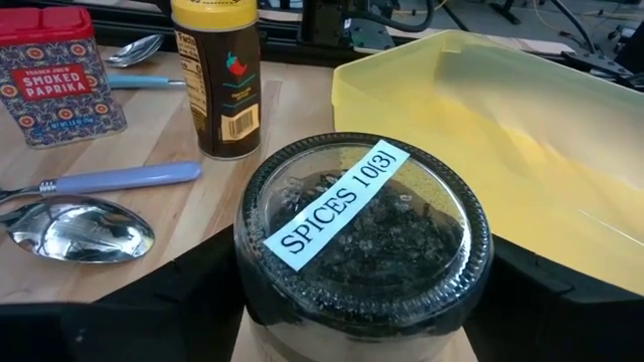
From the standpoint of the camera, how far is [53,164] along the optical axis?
22.5 cm

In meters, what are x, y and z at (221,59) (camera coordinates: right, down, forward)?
(-0.059, -0.072, 0.196)

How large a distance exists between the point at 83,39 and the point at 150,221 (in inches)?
4.92

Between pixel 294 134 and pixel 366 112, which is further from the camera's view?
pixel 294 134

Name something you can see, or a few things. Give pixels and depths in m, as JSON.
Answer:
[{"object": "yellow container", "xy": [523, 141], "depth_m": 0.306}, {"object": "red smoked paprika tin", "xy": [61, 85], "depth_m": 0.219}, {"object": "spoon", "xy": [82, 230], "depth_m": 0.173}, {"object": "dark seasoning bottle", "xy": [215, 74], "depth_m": 0.203}]

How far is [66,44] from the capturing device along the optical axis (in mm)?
205

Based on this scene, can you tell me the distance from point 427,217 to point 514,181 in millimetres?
117

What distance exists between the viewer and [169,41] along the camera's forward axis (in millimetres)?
361

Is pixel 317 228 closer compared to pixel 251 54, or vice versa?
pixel 317 228

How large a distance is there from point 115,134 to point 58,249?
118 millimetres

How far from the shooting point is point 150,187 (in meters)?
0.218

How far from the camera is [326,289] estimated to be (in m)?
0.060

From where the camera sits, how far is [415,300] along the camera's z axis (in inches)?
2.37

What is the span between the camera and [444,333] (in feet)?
0.206

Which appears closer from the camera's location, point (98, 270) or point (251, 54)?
point (98, 270)

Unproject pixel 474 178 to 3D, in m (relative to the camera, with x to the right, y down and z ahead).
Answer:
(0.083, -0.001, 0.177)

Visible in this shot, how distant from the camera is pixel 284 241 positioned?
6.6cm

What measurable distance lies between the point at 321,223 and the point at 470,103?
0.326m
